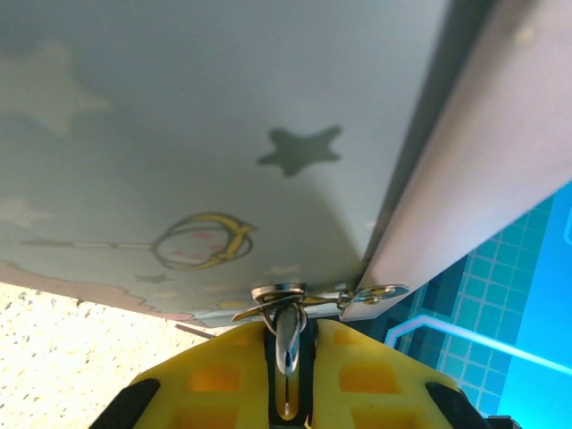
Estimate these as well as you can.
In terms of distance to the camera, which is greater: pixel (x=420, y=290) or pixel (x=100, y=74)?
Pixel (x=420, y=290)
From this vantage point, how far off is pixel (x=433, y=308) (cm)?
63.4 cm
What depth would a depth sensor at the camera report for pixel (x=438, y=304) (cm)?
63.4 cm
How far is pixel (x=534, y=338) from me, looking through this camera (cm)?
59.4 cm
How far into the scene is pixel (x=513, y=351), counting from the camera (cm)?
59.8 cm
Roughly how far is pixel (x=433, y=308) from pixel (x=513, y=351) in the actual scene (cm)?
14.5 cm
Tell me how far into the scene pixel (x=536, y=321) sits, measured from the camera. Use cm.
59.8 cm
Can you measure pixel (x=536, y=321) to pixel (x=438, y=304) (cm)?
16.2 cm
